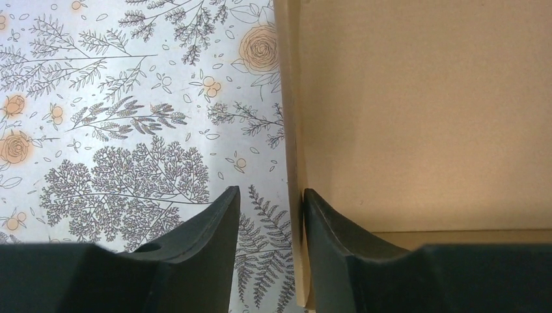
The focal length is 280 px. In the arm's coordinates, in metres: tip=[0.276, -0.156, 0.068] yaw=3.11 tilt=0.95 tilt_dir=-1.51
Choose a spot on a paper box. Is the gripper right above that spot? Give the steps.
Paper box: at (416, 77)
Going straight down, the gripper lands at: (285, 189)
Error right in the picture ≈ 0.090 m
Error up in the picture ≈ 0.074 m
Picture right, in the arm's axes = (cos(yaw), sin(yaw)) = (cos(3.11), sin(3.11)) = (-1.000, 0.032)
Picture up, in the arm's axes = (-sin(yaw), cos(yaw)) = (-0.032, -1.000)
Move = error right * picture right + error up * picture up = 0.090 * (-1.000, 0.032) + 0.074 * (-0.032, -1.000) = (-0.092, -0.071) m
Goal = tip + move = (0.276, -0.156) + (-0.092, -0.071) = (0.184, -0.227) m
Length of the move = sqrt((-0.092)^2 + (-0.071)^2) = 0.116 m
Lined up (within 0.02 m)? 0.116 >= 0.02, so no
